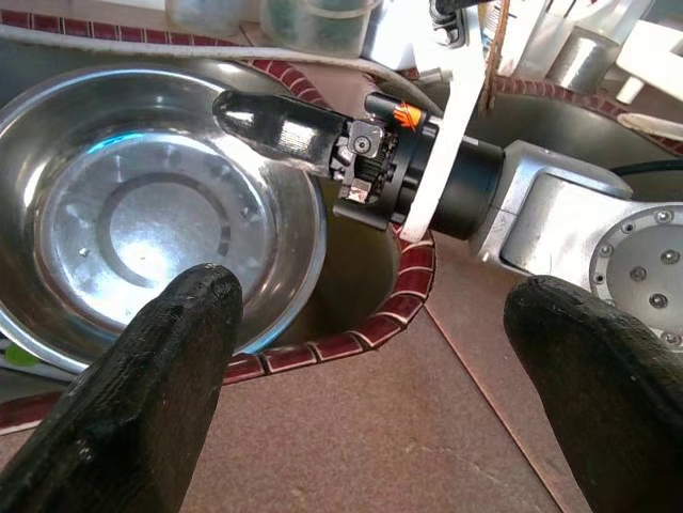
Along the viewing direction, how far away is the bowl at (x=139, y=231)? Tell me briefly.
Roughly 21.7 cm from the viewpoint.

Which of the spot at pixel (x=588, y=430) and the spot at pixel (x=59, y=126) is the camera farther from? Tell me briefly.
The spot at pixel (x=59, y=126) is further.

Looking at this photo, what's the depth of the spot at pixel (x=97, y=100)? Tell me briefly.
Around 20.0 cm.

